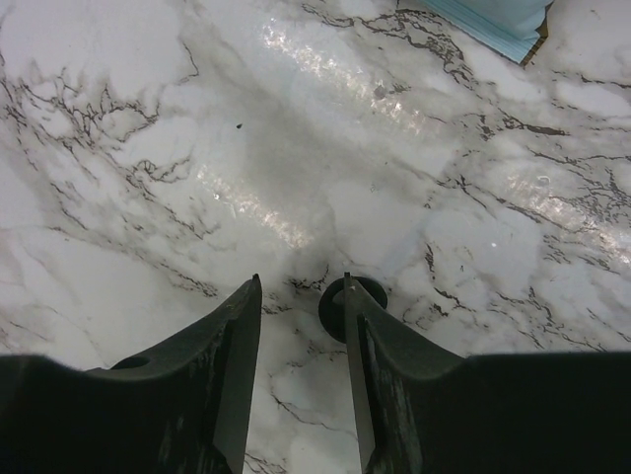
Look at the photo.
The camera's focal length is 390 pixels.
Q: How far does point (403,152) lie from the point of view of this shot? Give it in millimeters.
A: about 145 mm
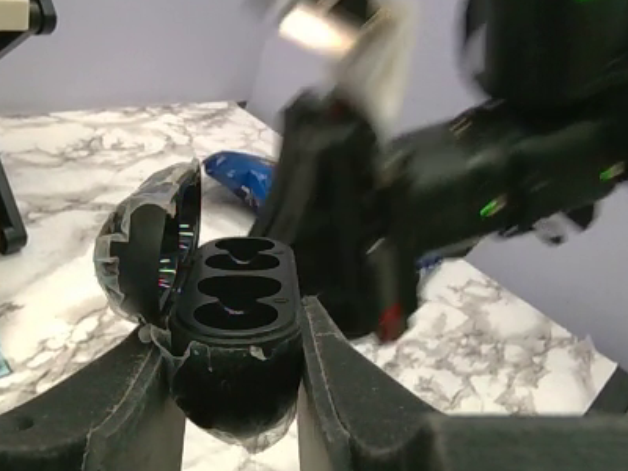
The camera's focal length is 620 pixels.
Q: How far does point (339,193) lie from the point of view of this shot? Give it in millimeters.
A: about 241 mm
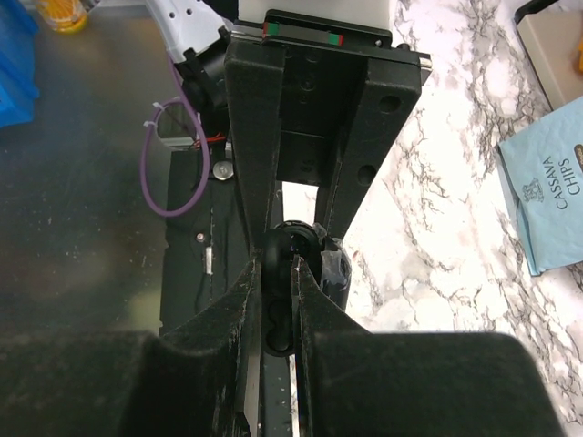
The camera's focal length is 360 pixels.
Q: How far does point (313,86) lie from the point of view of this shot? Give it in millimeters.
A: about 145 mm
